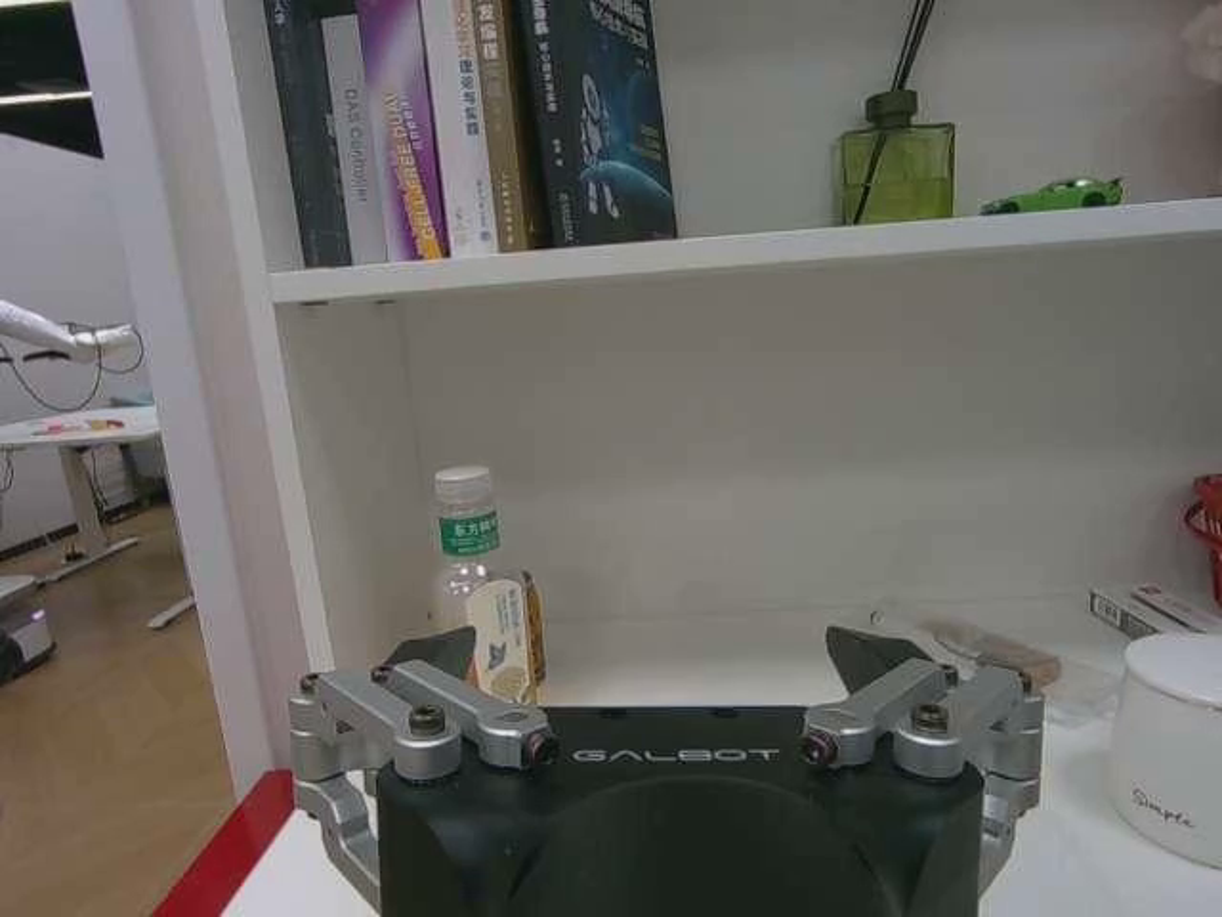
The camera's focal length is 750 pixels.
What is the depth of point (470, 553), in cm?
52.6
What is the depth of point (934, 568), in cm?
72.9
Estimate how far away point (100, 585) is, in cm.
334.0
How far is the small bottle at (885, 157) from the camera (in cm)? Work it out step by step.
Actual size ≈ 9.0 cm
Edge pixels: (841, 157), (953, 157)
Size in the image = 953 - 841 = 112 px
Distance from the camera = focal length × actual size / size in the image = 750 × 9.0 / 112 = 60.3 cm
